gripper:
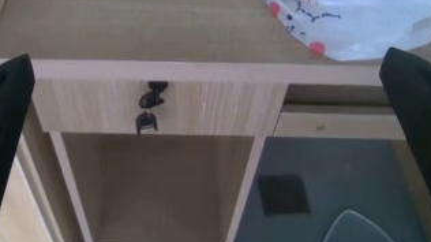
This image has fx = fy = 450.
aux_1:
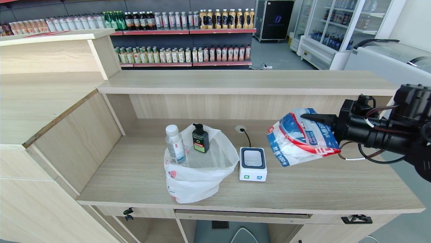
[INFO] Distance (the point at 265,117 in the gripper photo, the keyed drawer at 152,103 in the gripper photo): 0.146 m
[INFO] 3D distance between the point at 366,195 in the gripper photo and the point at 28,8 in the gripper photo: 0.982 m
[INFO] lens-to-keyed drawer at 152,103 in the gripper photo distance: 0.494 m
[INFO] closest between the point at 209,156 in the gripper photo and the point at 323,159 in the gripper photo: the point at 209,156 in the gripper photo
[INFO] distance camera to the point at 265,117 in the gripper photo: 0.559 m
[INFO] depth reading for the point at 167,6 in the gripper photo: 0.503 m
